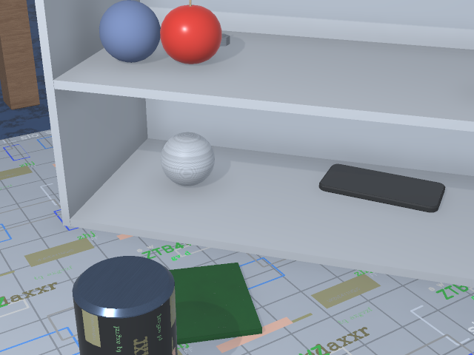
Q1. Of the ball at (129, 31) and the phone at (384, 188), is the latter farther from the camera? Write 1 for yes and 0 for no.
A1. 1

Q2. depth check: point (158, 276) vs point (187, 208), which is farther
A2. point (187, 208)

Q3. What's the depth to the tile at (213, 304)? (Unit: cm) Roughly is fine. Write numbers in words.
A3. sixty-four centimetres

